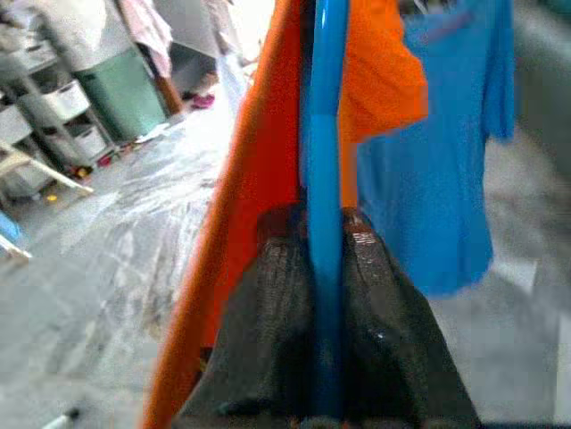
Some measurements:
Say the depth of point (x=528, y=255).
94.7 centimetres, roughly.
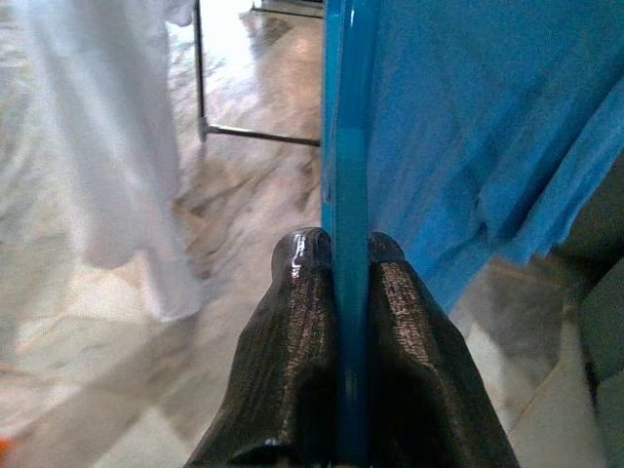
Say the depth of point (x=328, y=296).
6.8 centimetres, roughly.
